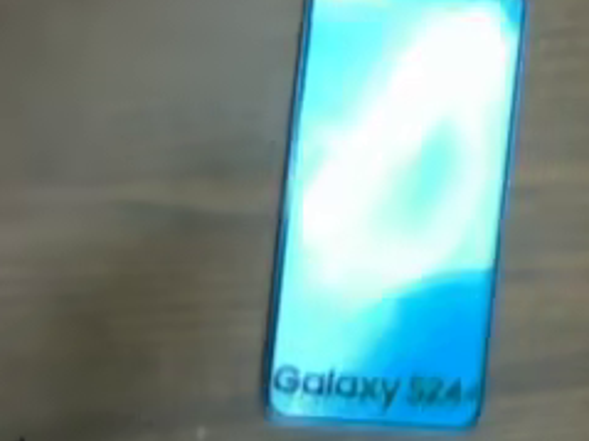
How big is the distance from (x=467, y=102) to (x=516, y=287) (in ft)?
0.22

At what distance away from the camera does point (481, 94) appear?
269 mm

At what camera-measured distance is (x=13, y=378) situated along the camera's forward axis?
0.27 metres

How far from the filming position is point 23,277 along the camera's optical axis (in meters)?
0.27

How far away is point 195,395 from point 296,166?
0.271ft

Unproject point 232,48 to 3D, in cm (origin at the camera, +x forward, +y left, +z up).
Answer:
(27.0, 1.9, 5.7)

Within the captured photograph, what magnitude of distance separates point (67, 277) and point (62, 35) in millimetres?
76

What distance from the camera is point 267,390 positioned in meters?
0.27

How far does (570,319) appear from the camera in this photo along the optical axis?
0.914 ft

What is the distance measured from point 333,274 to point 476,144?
6.6 cm

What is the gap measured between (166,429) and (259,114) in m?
0.11

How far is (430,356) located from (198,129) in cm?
10.8

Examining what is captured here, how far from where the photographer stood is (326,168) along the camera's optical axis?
10.54 inches

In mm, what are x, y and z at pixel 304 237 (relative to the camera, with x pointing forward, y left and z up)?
(268, -4, -6)

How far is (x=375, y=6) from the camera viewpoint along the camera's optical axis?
0.873 feet

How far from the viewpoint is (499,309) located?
0.28 metres

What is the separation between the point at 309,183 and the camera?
26.8 centimetres

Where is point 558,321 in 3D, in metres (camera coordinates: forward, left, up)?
(0.278, -0.095, -0.037)
